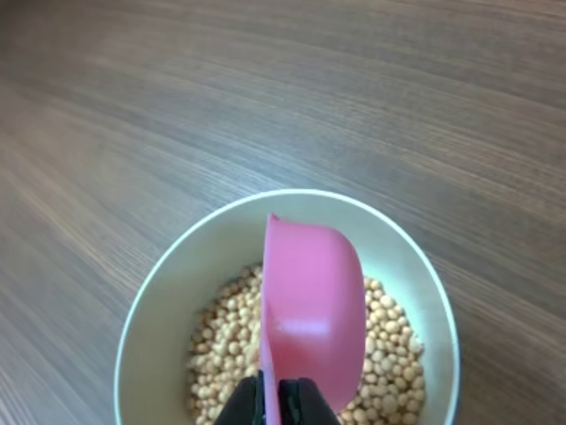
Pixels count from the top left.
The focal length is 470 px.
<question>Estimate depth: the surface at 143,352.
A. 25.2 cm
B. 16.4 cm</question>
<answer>A</answer>
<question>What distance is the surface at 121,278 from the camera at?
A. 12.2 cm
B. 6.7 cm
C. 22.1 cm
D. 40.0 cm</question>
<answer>D</answer>
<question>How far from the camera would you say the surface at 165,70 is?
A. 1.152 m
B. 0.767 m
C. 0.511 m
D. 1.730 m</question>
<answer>C</answer>
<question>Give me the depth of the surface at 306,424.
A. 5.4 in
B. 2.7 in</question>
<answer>B</answer>
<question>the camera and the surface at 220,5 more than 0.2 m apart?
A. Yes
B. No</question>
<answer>A</answer>
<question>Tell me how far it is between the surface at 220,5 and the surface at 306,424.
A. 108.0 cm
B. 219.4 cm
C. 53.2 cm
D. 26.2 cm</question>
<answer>C</answer>
